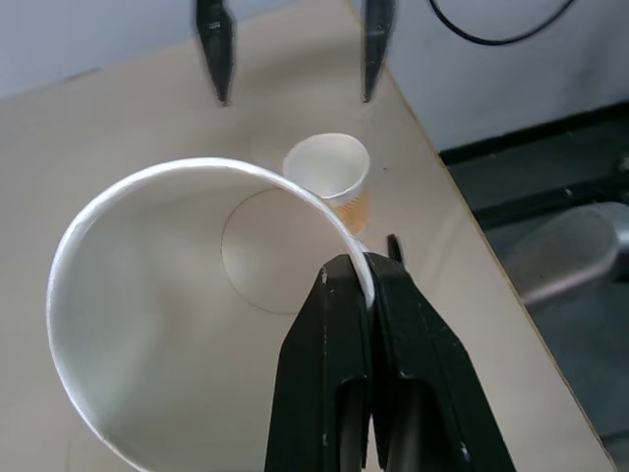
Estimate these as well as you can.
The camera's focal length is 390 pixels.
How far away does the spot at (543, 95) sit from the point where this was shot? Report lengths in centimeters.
93.1

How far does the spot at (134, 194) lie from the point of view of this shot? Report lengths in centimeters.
8.1

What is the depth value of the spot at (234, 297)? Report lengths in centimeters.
14.9

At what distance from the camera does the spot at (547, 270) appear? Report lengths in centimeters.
46.7

